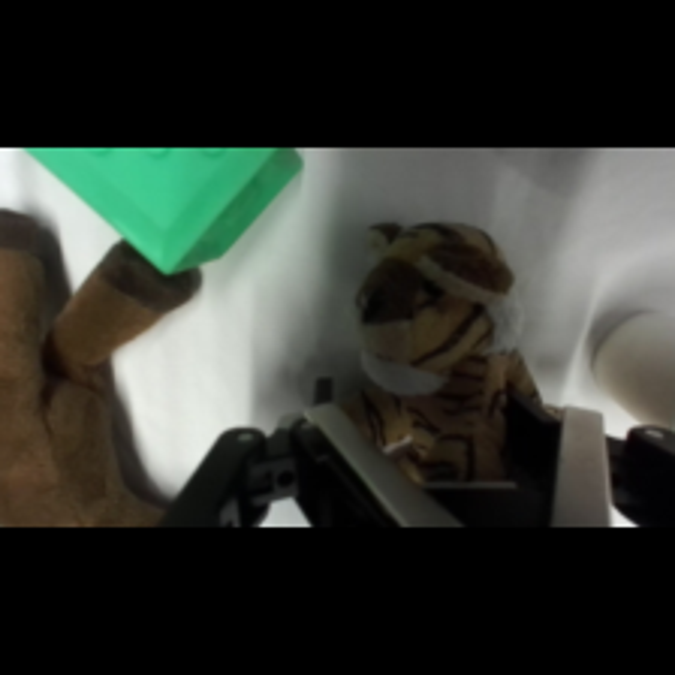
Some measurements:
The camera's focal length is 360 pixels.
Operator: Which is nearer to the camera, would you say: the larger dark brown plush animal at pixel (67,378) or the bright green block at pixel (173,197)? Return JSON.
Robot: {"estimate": "bright green block"}
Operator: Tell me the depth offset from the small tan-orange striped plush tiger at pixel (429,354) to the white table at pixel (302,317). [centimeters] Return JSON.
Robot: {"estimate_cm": 5.5}
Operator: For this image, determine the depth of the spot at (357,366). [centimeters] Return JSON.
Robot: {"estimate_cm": 16.9}
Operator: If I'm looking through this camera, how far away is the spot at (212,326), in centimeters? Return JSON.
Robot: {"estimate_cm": 16.4}
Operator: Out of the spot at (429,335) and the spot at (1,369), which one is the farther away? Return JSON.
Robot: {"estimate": "spot at (1,369)"}
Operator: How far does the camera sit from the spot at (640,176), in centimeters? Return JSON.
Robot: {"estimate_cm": 14.7}
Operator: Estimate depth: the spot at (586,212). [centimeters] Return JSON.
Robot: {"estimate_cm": 15.1}
